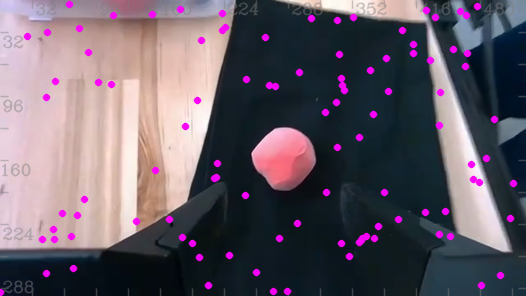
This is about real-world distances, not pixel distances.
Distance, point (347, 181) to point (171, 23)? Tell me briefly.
Best guess: 6 in.
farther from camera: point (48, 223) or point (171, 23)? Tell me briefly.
Farther: point (171, 23)
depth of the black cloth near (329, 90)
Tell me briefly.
7 in.
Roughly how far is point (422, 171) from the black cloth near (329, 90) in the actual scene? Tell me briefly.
That's roughly 3 in.
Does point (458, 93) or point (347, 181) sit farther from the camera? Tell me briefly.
Point (458, 93) lies farther out.
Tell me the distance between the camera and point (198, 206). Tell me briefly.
Maybe 3 in.
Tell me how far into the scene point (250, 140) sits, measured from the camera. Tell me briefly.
Depth: 6 in.
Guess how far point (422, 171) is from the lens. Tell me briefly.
That's 7 in.
